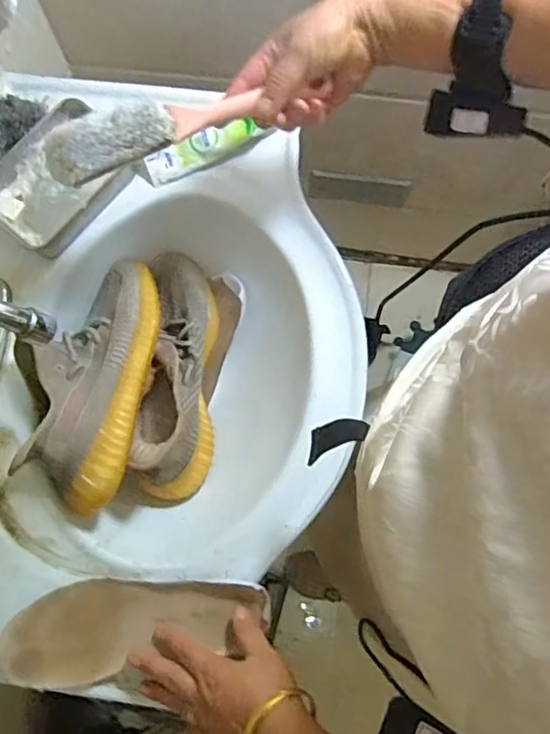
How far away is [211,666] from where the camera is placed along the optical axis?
458 mm

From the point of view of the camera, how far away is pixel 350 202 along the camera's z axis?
3.667 feet

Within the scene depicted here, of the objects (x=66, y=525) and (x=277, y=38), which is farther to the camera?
(x=66, y=525)

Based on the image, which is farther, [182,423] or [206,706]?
[182,423]

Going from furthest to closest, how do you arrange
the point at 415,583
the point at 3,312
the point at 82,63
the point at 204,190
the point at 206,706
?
the point at 82,63 > the point at 204,190 > the point at 206,706 > the point at 3,312 > the point at 415,583

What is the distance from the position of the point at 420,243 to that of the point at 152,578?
95.0cm

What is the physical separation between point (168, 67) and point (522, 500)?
0.762m

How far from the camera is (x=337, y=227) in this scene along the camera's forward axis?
3.991 ft

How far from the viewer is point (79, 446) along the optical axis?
524 mm

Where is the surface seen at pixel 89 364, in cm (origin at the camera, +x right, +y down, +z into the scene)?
(-17.5, -0.2, 54.4)

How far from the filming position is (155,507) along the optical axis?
2.007 feet

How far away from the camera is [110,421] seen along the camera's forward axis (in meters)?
0.537

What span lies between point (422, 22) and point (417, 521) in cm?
34.3

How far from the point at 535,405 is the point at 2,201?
562mm

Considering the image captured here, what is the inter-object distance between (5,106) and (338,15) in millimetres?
370

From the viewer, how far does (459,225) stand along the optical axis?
3.754 feet

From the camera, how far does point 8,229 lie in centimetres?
57.9

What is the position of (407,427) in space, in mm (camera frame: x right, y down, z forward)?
(71, 32, 313)

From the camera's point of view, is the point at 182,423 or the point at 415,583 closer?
the point at 415,583

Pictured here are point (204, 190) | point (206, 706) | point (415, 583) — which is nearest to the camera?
point (415, 583)

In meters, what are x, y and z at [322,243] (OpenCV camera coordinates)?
(0.048, -0.123, 0.584)

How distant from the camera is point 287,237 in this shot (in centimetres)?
58.8

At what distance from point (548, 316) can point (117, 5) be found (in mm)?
699
